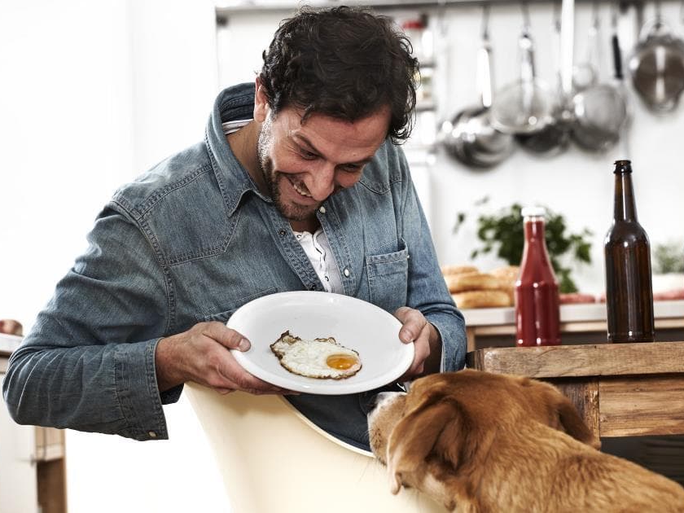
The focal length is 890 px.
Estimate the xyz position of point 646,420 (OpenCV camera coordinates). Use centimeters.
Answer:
(53, 28, 155)

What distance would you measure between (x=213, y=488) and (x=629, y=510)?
745mm

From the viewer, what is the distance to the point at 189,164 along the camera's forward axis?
5.77 feet

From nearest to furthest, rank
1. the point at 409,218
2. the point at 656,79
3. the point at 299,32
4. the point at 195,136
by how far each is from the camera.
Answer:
1. the point at 299,32
2. the point at 409,218
3. the point at 195,136
4. the point at 656,79

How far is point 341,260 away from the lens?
1830mm

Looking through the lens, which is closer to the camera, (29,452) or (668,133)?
(29,452)

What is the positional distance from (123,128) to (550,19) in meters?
2.57

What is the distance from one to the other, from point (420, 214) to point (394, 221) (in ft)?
0.42

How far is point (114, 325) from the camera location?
163 cm

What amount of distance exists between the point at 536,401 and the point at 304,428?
0.38 metres

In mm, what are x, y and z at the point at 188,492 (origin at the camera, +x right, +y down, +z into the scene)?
(-589, 905, 3416)

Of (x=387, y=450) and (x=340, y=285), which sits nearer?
(x=387, y=450)

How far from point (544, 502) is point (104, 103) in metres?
3.06

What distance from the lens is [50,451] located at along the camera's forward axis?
325cm

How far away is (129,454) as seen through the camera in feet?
11.6

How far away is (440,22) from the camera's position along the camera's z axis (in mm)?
5032

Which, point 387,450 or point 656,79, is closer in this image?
point 387,450

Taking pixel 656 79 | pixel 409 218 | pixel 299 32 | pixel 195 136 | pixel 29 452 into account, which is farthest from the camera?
pixel 656 79

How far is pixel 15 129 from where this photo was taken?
3794mm

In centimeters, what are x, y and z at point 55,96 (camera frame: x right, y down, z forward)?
(-124, -69, 384)

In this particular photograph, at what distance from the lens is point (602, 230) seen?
5.06 metres

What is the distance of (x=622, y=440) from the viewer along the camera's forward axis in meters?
3.25

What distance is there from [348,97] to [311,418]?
617mm
